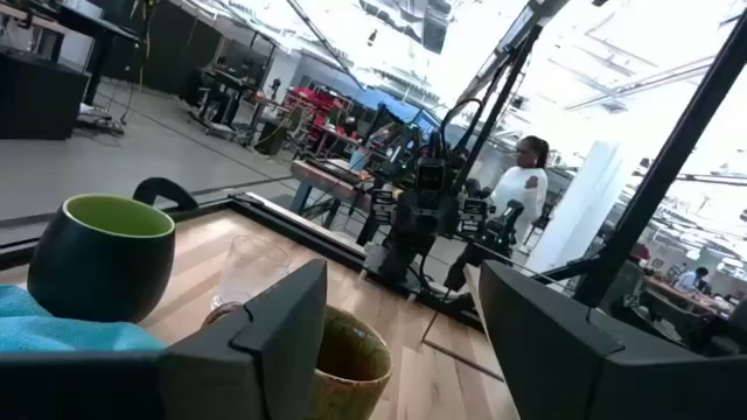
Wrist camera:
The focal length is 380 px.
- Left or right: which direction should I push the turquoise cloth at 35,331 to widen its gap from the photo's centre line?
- Left.
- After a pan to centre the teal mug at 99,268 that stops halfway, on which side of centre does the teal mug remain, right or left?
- Left.
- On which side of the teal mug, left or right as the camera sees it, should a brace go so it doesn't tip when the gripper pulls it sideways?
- Right.
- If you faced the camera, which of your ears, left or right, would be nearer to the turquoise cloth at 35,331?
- Right.
